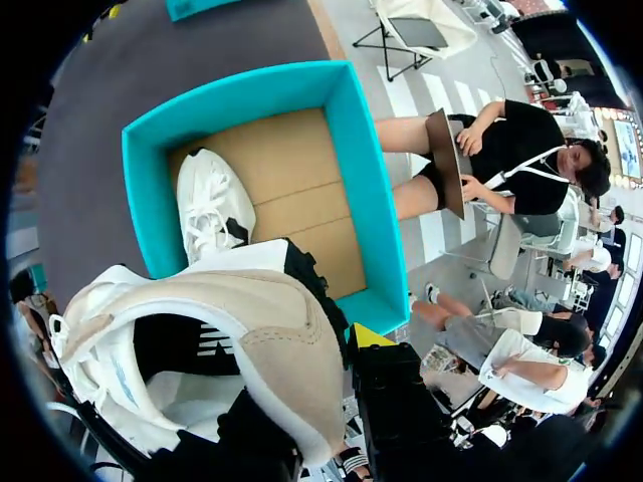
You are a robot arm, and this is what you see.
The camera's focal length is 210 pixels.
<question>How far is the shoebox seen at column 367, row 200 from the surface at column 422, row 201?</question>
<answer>44.7 centimeters.</answer>
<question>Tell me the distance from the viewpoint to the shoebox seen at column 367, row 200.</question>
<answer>29.1 centimeters.</answer>
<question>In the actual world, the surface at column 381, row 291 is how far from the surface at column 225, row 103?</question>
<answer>37.2 centimeters.</answer>
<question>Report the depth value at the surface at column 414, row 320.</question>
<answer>155.0 centimeters.</answer>
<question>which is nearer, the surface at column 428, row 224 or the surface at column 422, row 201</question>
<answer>The surface at column 422, row 201.</answer>
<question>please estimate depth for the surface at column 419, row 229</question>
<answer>139.1 centimeters.</answer>
